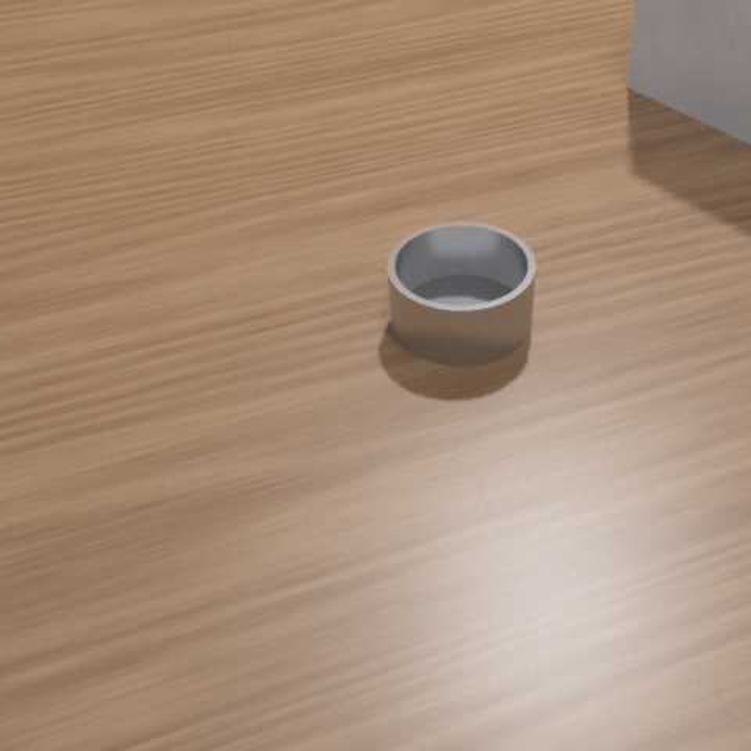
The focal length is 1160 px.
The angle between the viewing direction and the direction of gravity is 48°.
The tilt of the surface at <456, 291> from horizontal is 0°.
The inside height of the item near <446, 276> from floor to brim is 1.6 centimeters.
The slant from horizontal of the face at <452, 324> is 89°.
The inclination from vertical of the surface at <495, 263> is 1°.
